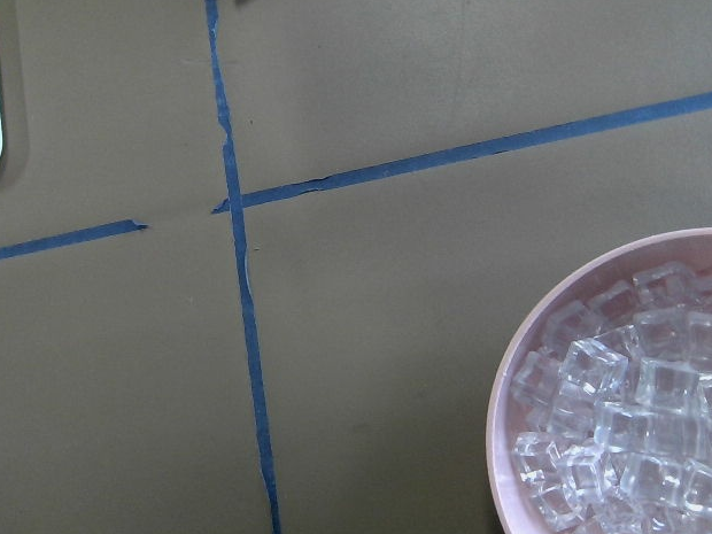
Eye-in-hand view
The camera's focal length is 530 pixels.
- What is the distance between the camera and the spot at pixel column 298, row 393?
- roughly 0.373 metres
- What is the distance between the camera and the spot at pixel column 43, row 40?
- roughly 0.446 metres
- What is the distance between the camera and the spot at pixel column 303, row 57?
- roughly 0.391 metres
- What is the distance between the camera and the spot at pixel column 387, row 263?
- roughly 0.366 metres
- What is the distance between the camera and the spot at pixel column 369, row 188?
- roughly 0.373 metres
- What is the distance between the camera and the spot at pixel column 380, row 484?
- roughly 0.355 metres
